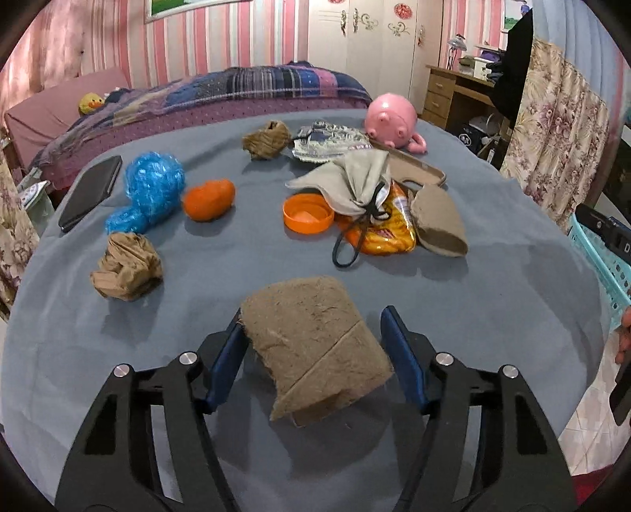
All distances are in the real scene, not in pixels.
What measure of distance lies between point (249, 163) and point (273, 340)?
0.752 ft

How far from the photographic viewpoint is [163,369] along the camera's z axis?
2.57 inches

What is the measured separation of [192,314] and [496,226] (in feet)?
0.916

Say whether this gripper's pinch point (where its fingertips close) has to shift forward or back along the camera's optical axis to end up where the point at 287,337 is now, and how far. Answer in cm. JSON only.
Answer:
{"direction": "back", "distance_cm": 4.4}

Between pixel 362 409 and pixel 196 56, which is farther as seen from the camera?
pixel 196 56

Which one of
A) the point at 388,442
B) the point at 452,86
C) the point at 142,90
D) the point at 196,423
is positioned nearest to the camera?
the point at 196,423

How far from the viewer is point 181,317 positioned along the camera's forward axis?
0.416ft

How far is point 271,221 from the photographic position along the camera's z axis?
19.1 cm

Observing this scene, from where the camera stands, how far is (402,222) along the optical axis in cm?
17.0

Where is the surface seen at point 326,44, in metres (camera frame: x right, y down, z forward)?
(0.111, -2.044, 1.763)

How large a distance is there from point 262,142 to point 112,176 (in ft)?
0.711

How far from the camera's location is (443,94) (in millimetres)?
1609

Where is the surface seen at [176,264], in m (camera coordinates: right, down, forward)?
(-0.100, 0.010, 0.156)

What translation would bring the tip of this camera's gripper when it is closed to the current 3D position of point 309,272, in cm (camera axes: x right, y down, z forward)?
(-0.3, -2.1, 2.5)

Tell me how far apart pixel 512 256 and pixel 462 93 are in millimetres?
2067

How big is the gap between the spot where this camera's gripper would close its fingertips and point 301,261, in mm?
42

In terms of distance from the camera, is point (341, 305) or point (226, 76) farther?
point (226, 76)

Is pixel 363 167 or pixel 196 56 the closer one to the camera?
pixel 363 167

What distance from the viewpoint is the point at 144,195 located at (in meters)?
0.163

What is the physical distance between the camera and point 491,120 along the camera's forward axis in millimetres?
1362

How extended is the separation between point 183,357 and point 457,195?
281 mm

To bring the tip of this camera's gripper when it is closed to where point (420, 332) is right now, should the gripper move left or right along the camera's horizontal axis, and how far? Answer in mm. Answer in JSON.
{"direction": "right", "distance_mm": 61}

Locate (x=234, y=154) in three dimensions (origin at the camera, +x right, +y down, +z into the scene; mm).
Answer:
(-100, -120, 276)

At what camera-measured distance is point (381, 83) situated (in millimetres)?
2152

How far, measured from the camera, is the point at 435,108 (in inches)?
70.59

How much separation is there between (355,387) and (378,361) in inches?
0.59

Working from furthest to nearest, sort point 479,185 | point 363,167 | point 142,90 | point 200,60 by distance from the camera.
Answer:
point 200,60, point 142,90, point 479,185, point 363,167
